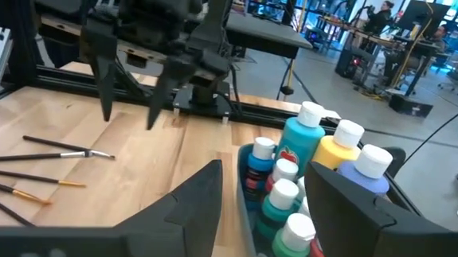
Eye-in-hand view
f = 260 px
if the hand moves 27 centimetres straight ahead, does it still fall short of the white cap near (374, 160) Answer: no
How much reach is still needed along the approach axis to get level with the dark brush handle near (34, 139)? Give it in cm. Leave out the unit. Answer: 27.1
How far do I shift left or right to line up with the dark brush handle near (34, 139)? Give it in cm. Leave out the unit. Use signs: + is right. Answer: -33.1
What's the lateral misalignment of the white cap near (374, 160) relative to the jaws? Give it in cm. Leave out the unit. Count right as positive. Answer: 10.9
